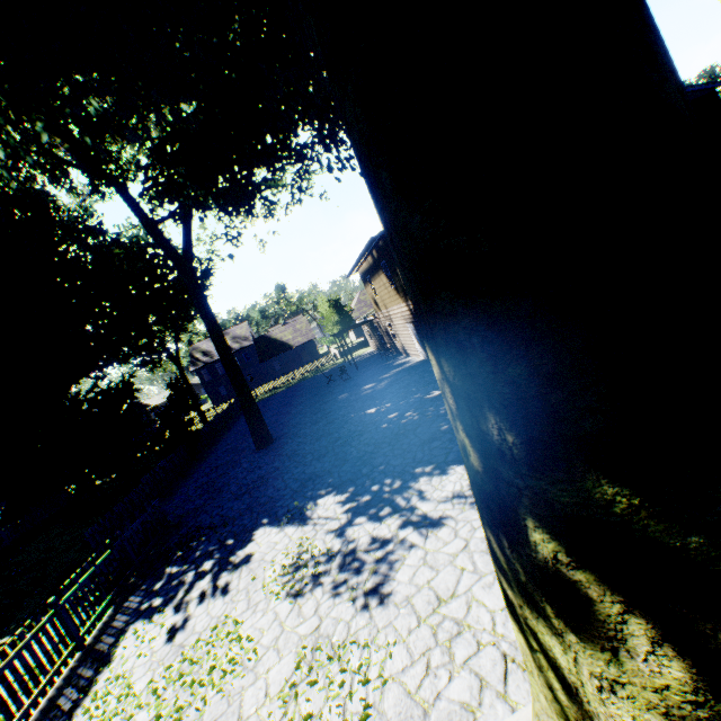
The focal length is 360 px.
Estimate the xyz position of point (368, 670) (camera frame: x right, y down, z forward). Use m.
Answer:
(0.10, 3.72, 4.32)

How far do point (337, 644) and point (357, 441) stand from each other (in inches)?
299

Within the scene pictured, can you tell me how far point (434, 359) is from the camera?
2.43 metres

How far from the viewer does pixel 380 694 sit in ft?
13.1

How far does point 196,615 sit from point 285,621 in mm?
2373

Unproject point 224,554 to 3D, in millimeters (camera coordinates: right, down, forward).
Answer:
(-3280, 4696, 8711)

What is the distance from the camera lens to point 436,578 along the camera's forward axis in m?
5.21

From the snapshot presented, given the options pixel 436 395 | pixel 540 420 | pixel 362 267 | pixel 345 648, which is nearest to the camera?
pixel 540 420

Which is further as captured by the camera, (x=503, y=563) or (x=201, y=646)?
(x=201, y=646)

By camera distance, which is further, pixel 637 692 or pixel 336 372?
pixel 336 372

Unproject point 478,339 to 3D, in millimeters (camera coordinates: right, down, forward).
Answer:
(591, -105, 1811)

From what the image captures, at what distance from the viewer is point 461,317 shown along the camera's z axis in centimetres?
185

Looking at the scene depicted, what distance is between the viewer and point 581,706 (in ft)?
7.04

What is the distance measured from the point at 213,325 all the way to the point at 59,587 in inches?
424

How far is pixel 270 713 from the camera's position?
4.33 metres

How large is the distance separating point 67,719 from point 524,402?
8721 mm

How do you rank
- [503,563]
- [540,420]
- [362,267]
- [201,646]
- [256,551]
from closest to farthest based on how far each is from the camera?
[540,420], [503,563], [201,646], [256,551], [362,267]

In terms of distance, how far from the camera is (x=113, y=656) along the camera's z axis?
6789 mm

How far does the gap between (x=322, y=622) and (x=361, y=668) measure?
1.12 meters

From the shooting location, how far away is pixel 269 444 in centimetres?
1731

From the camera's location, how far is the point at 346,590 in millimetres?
5762

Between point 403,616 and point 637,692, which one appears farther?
point 403,616

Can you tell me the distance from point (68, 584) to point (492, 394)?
10.2 metres
